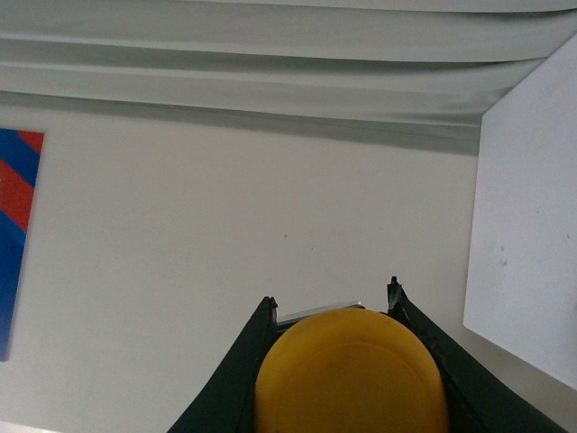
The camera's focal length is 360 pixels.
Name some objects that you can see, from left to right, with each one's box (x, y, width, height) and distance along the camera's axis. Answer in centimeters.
blue and red poster: [0, 128, 44, 233]; 90.2 cm
gray curtain: [0, 0, 577, 131]; 58.1 cm

